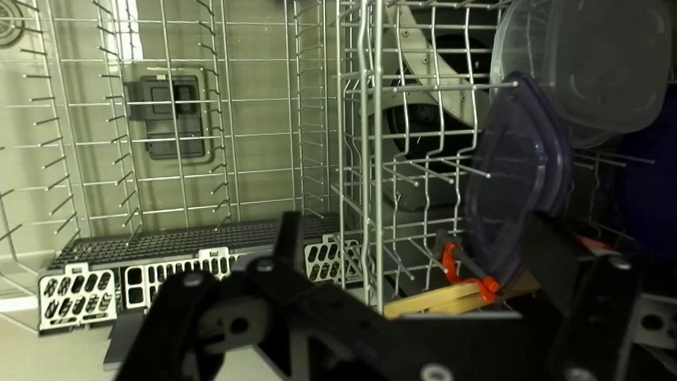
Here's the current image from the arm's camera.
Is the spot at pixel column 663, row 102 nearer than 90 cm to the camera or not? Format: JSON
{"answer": true}
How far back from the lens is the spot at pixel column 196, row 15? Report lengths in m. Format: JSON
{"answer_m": 0.698}
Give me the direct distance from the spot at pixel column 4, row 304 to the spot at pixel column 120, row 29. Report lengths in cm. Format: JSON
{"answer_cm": 52.0}
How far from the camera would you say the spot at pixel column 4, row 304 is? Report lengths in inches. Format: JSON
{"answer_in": 28.1}
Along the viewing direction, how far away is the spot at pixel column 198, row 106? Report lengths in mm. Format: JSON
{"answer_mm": 729}
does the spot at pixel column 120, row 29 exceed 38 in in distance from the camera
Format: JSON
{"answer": false}
